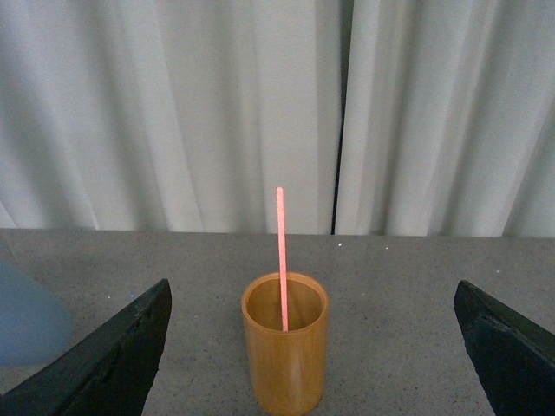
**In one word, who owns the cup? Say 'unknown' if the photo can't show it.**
Unknown

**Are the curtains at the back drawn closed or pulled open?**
Drawn closed

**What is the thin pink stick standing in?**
An orange-brown cup

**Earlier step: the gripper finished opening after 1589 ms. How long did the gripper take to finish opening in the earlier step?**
1589 ms

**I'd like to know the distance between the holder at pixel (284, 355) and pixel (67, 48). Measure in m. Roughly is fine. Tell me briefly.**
A straight line from the holder at pixel (284, 355) to pixel (67, 48) would be 0.53 m long.

